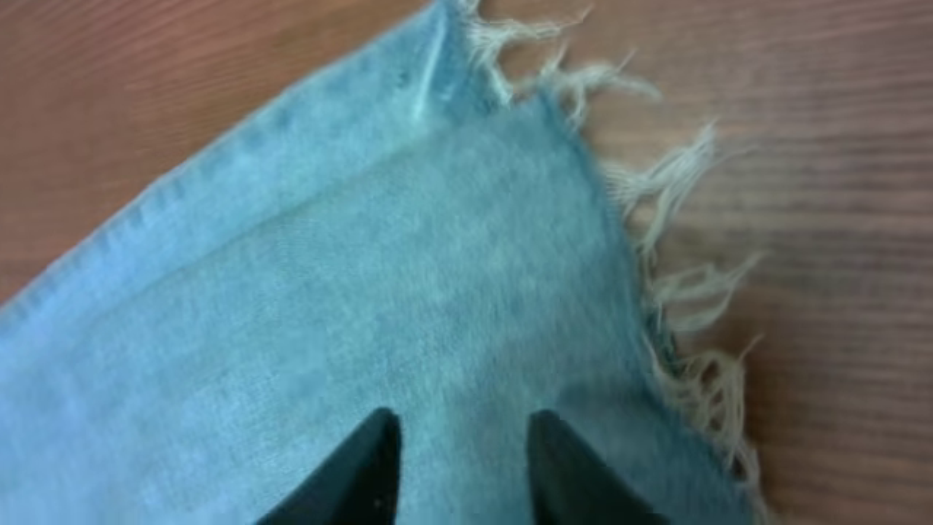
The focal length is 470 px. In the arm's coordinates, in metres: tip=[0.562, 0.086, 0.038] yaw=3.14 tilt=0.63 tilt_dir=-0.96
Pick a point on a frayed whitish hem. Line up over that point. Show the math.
Frayed whitish hem: at (701, 376)
Spot straight below the gripper: (516, 397)
Gap right in the image: about 0.047 m
Gap up in the image: about 0.008 m
Image right, in the arm's axes = (cos(yaw), sin(yaw)) = (cos(3.14), sin(3.14)) = (-1.000, 0.002)
Image up, in the arm's axes = (-sin(yaw), cos(yaw)) = (-0.002, -1.000)
Move = gap right * image right + gap up * image up = 0.047 * (-1.000, 0.002) + 0.008 * (-0.002, -1.000) = (-0.047, -0.008) m
New position = tip + move = (0.562, 0.086) + (-0.047, -0.008) = (0.515, 0.078) m
Distance to move = sqrt((-0.047)^2 + (-0.008)^2) = 0.048 m
Lined up already (within 0.02 m)? 0.048 >= 0.02, so no
